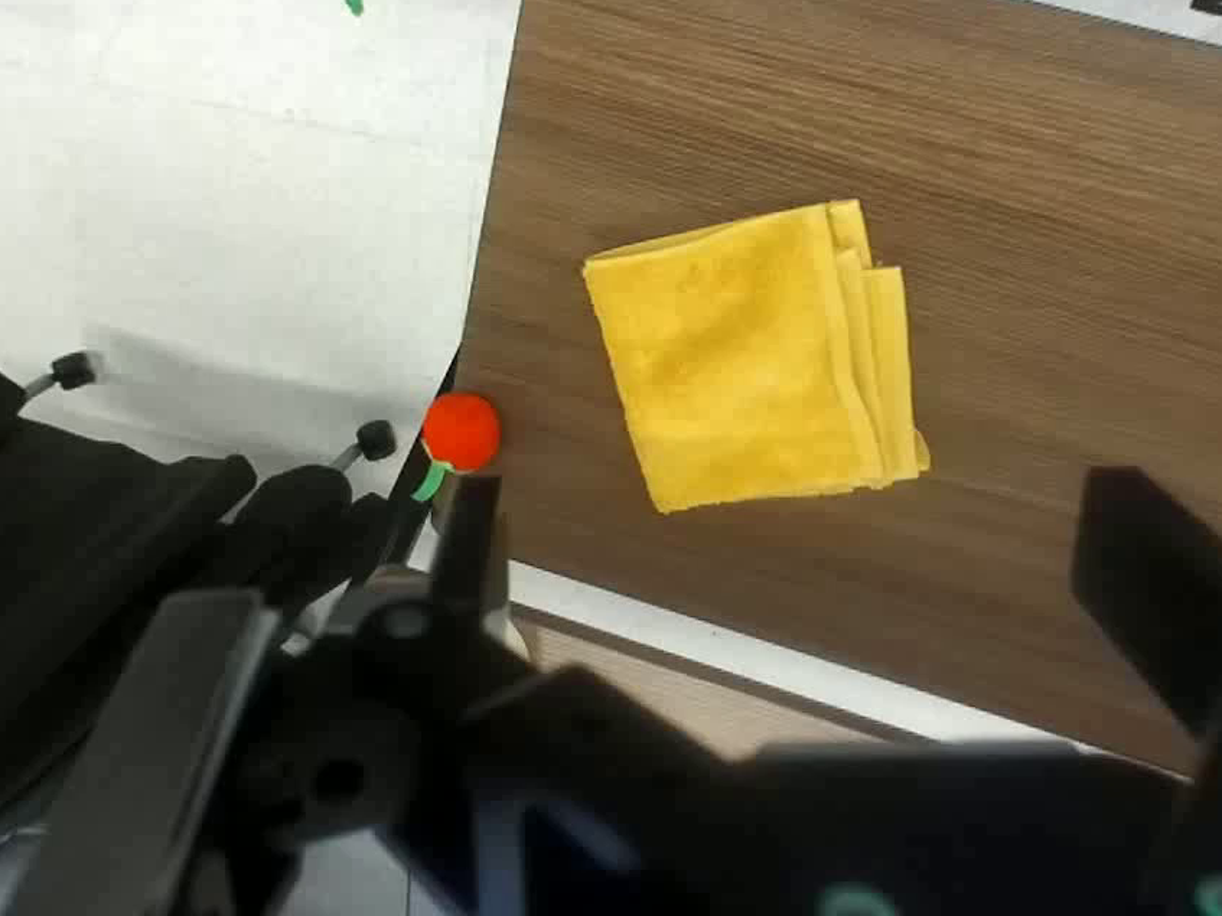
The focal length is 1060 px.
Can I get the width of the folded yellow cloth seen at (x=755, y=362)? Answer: I'd put it at 191 mm.
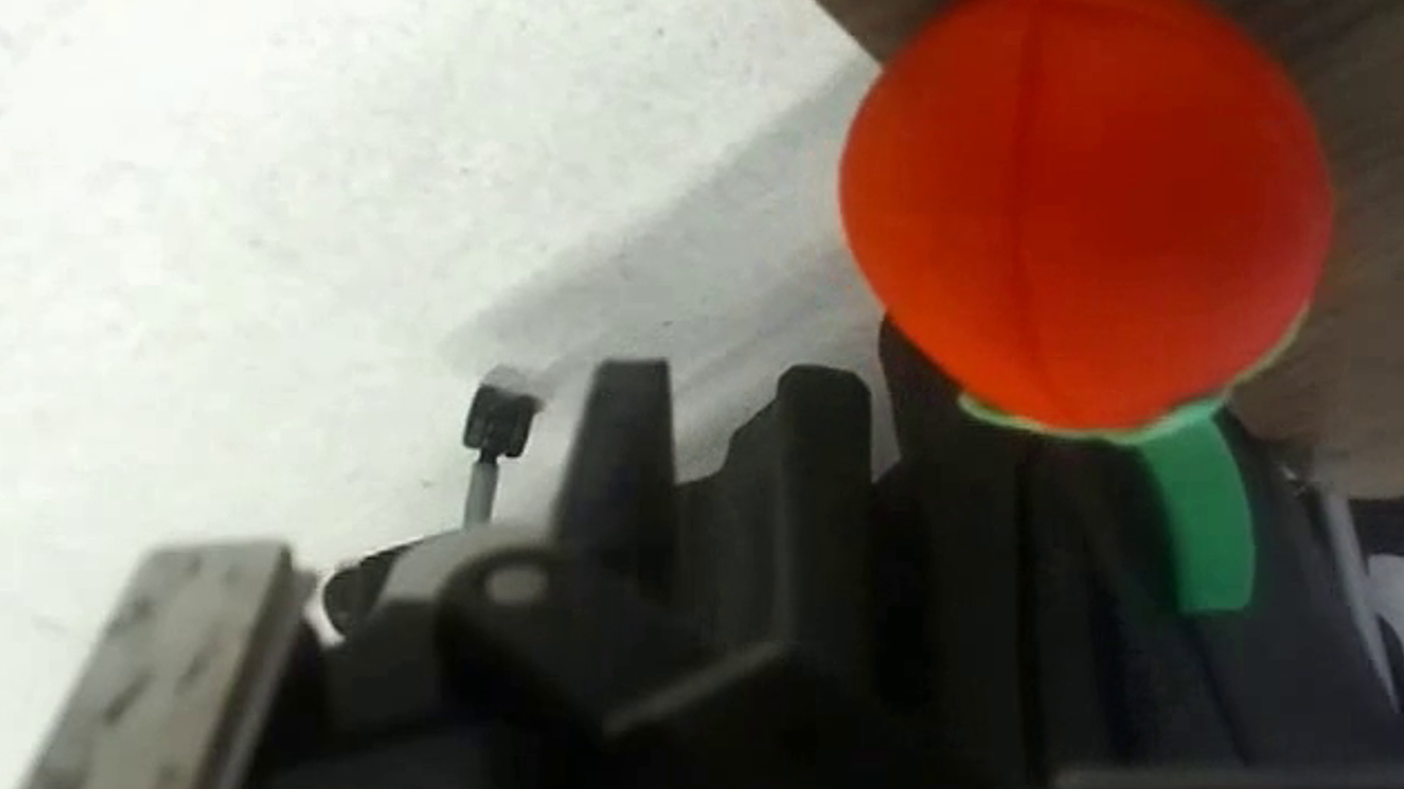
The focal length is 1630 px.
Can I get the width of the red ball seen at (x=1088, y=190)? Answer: I'd put it at 52 mm.
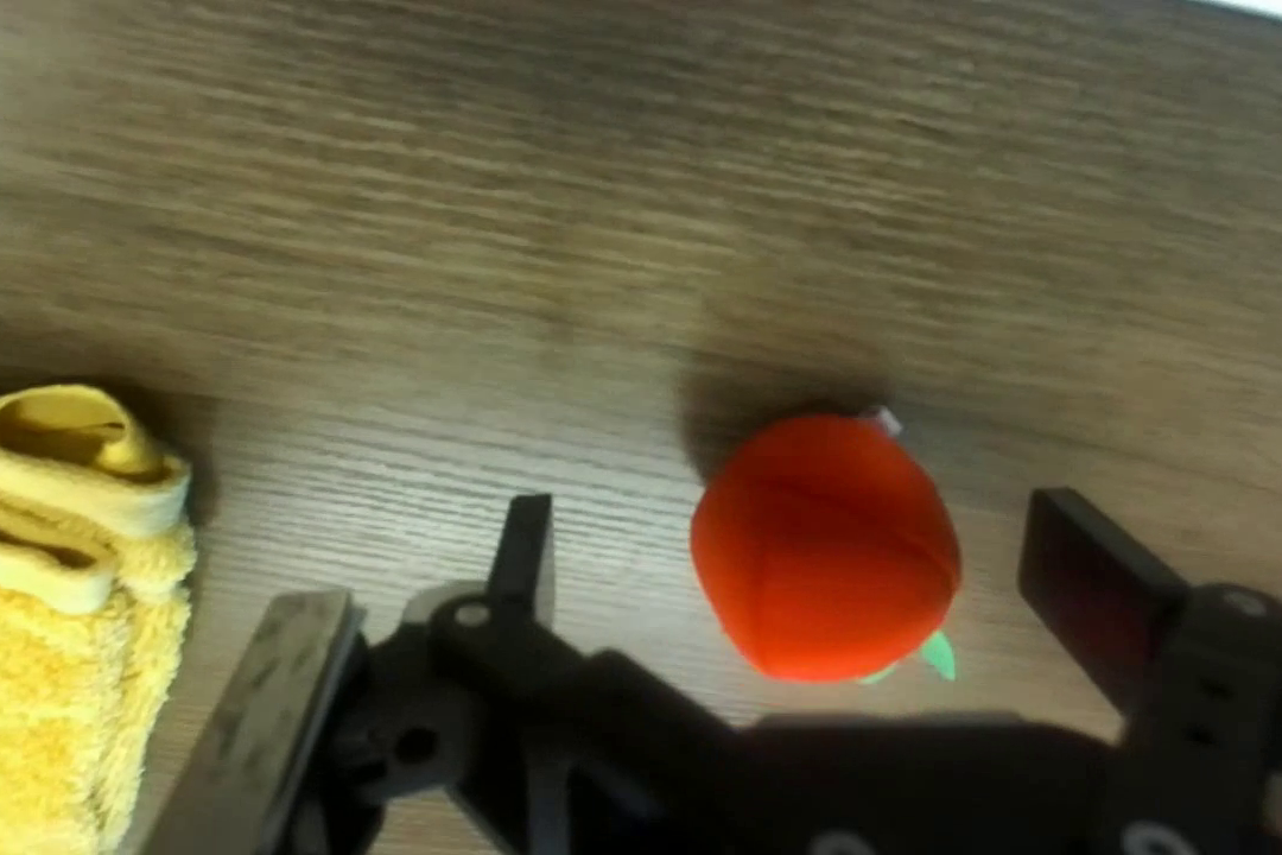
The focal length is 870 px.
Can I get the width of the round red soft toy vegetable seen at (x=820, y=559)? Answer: I'd put it at 48 mm.
